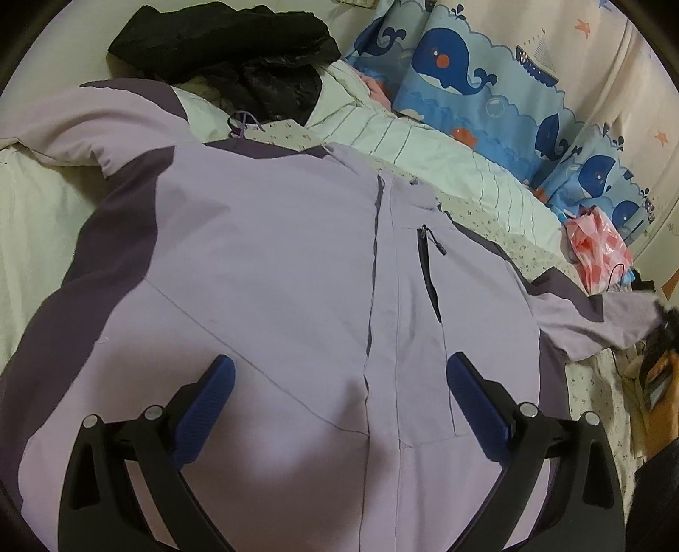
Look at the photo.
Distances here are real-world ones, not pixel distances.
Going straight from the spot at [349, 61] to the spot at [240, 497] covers 45.4 inches.
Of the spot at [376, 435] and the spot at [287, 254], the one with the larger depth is the spot at [287, 254].
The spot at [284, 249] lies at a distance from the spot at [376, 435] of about 6.4 inches.
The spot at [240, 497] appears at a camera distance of 3.7 inches.
